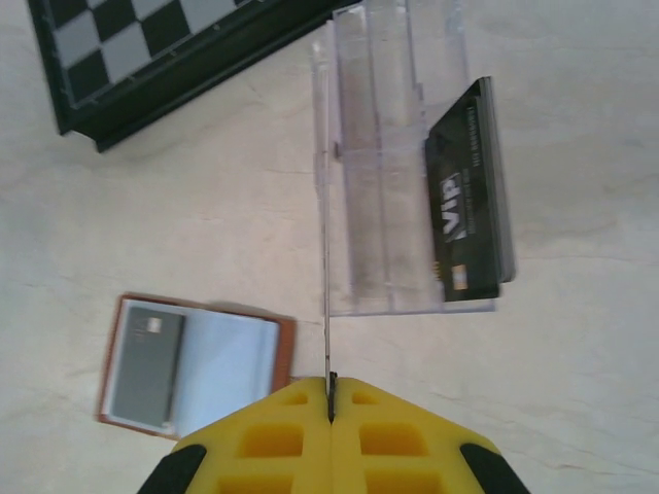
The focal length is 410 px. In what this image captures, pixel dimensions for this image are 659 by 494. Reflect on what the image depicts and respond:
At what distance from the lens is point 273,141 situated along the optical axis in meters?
0.322

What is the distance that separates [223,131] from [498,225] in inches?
9.89

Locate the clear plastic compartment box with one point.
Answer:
(381, 206)

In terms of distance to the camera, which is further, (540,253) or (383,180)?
(383,180)

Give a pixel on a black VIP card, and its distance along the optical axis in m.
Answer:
[469, 197], 0.174 m

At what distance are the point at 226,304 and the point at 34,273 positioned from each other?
0.204m

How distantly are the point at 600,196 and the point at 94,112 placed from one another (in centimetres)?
37.7

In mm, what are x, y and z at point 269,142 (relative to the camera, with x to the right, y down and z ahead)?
(-44, -85, 324)

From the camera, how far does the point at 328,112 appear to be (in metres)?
0.310

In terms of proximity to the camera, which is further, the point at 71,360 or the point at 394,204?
the point at 71,360

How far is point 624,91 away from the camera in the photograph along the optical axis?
257 millimetres

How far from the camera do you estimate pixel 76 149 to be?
38.0cm

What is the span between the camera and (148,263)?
13.37 inches

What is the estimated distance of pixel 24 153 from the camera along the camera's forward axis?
1.309 feet

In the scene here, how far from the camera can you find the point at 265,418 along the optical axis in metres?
0.071

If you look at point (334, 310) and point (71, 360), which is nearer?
point (334, 310)

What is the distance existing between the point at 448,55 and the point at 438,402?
0.244 meters

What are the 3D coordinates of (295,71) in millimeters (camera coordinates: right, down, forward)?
(-24, -143, 326)

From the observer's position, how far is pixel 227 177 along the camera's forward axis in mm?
330
